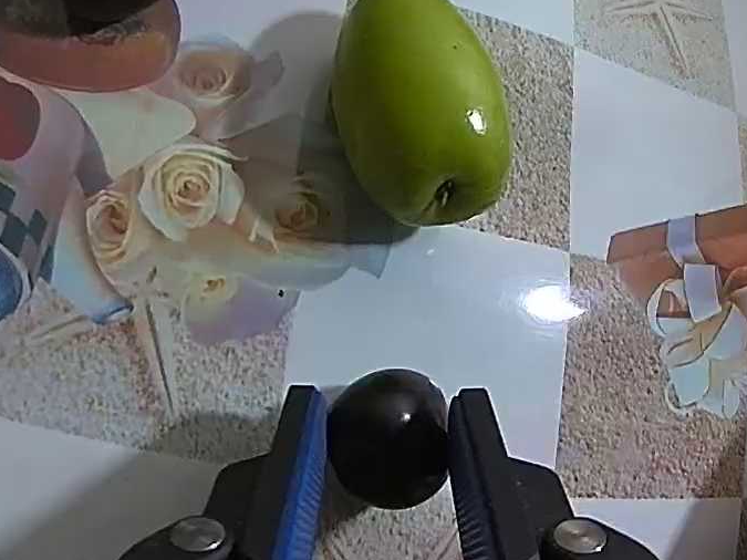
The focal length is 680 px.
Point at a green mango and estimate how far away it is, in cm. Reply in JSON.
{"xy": [421, 102], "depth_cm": 13.0}
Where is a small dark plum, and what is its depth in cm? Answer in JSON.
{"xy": [387, 439], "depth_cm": 12.0}
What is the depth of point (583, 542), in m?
0.077
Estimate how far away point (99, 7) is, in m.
0.137
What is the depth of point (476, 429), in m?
0.108
